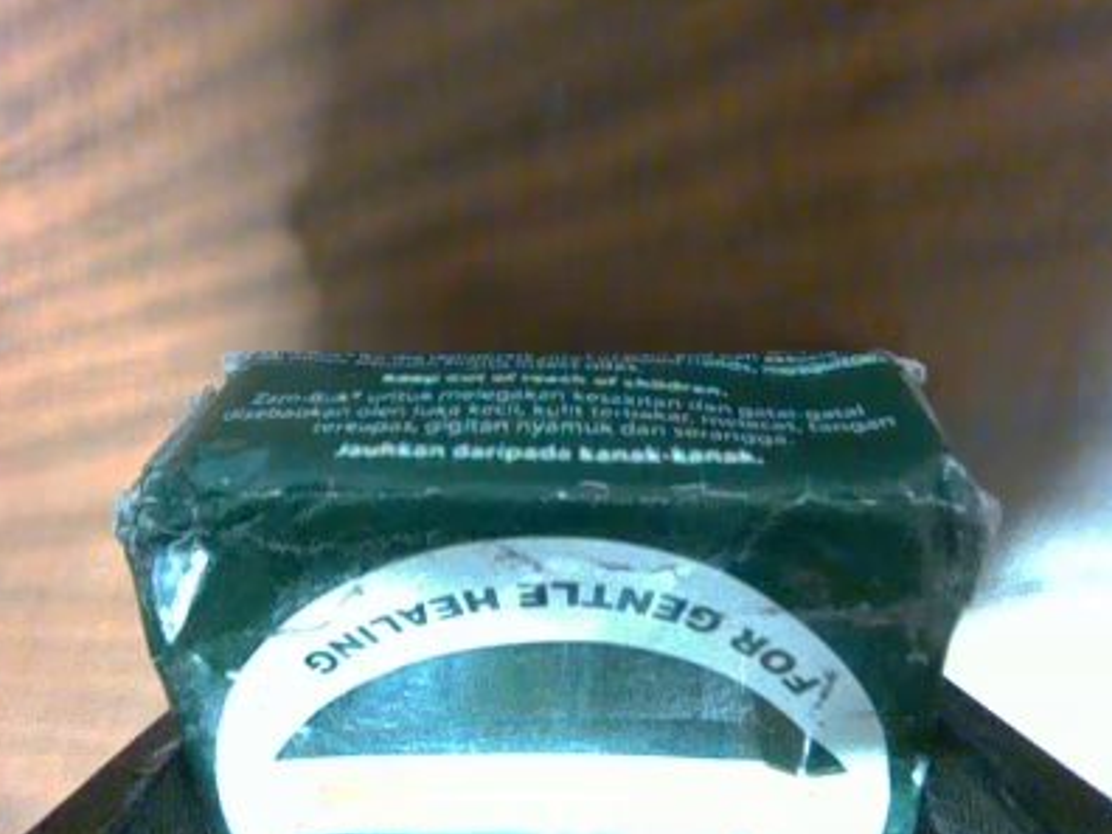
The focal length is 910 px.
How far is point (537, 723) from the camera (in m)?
0.066
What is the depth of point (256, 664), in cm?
6.5
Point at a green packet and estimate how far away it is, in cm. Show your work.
Position in the image: (554, 591)
Edges: (147, 631), (950, 631)
Size in the image = 950 - 147 = 803 px
Actual size ≈ 5.6 cm
Depth = focal length · actual size / size in the image = 910 · 5.6 / 803 = 6.3 cm
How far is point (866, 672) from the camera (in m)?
0.063
